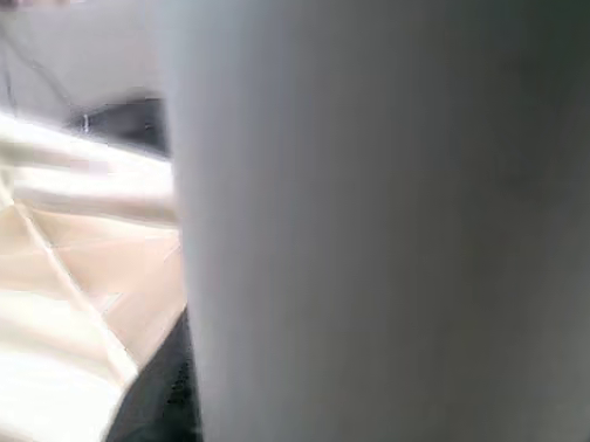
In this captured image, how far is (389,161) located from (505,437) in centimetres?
3.6

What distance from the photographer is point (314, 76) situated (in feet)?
0.14

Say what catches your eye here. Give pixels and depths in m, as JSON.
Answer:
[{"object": "leg", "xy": [412, 236], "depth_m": 0.043}]

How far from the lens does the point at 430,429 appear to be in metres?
0.05

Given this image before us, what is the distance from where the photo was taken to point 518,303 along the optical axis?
46 mm

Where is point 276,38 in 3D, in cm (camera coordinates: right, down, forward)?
(-0.2, -1.6, 4.1)

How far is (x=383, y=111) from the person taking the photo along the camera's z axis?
4.0 cm

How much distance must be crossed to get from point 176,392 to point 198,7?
0.158 feet

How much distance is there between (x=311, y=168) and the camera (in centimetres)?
4.3

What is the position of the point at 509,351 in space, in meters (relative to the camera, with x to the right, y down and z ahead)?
(0.022, 0.013, 0.048)

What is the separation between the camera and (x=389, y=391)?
0.05m

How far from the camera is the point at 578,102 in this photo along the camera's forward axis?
0.04 meters

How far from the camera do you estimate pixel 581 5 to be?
0.123ft

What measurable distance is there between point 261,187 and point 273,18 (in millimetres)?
15
